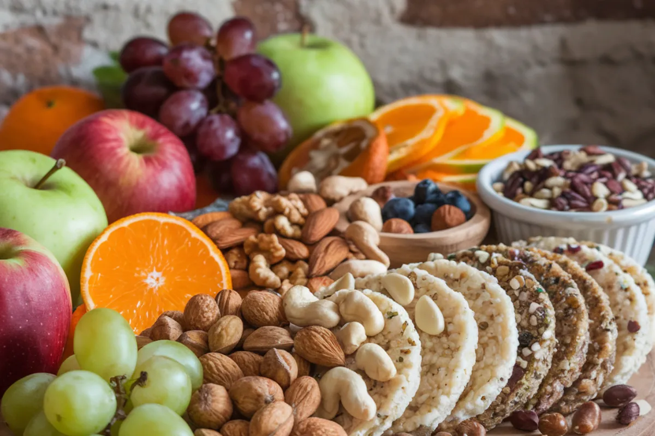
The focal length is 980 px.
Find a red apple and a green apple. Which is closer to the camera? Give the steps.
Red apple: pixel (130, 163), depth ≈ 55.8 cm
Green apple: pixel (317, 83), depth ≈ 66.7 cm
Comparison: 55.8 < 66.7
Closer: red apple
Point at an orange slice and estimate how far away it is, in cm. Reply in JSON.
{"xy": [150, 267], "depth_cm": 50.6}
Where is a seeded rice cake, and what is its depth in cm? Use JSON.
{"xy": [528, 328], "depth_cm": 46.1}
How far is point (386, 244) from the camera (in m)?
0.53
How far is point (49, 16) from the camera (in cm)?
68.4
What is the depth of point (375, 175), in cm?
61.1
